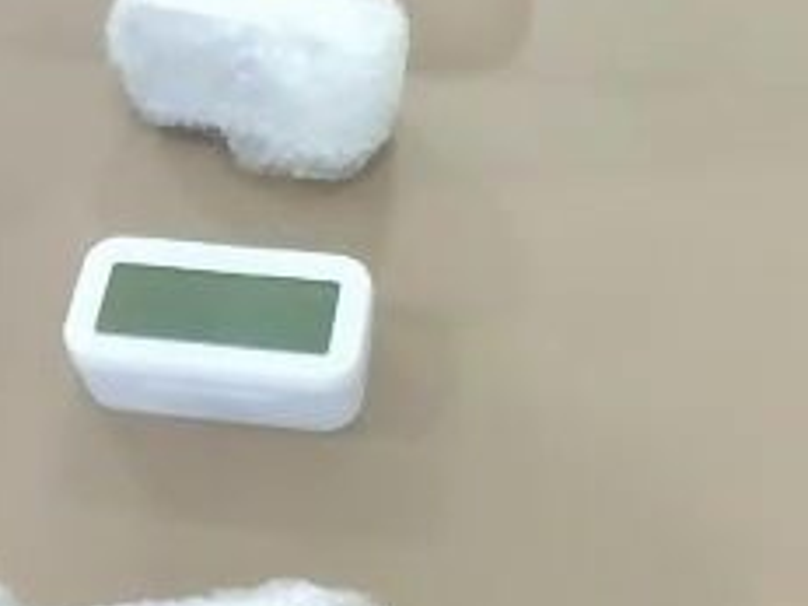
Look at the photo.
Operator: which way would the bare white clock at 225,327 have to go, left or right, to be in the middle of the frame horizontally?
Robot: Right.
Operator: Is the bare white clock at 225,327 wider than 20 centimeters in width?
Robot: No.
